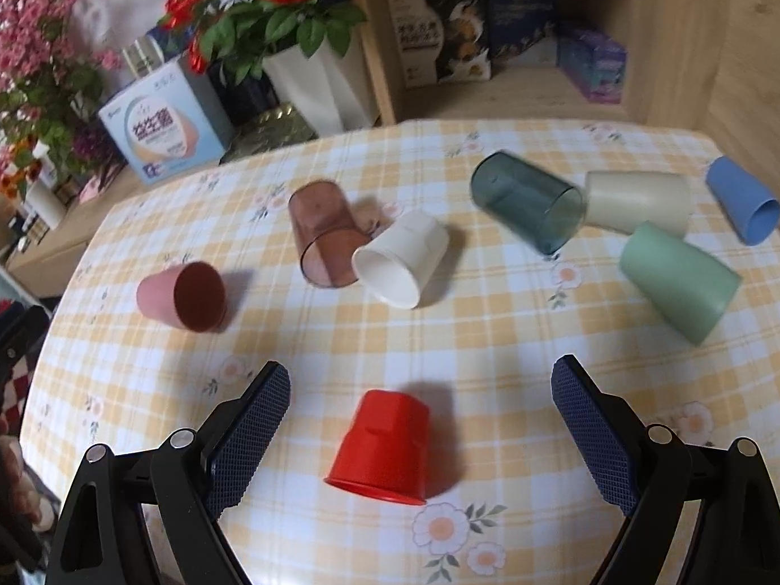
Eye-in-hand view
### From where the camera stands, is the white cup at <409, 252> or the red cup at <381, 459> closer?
red cup

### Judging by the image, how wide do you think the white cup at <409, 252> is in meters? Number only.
0.054

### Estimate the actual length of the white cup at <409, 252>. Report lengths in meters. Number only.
0.084

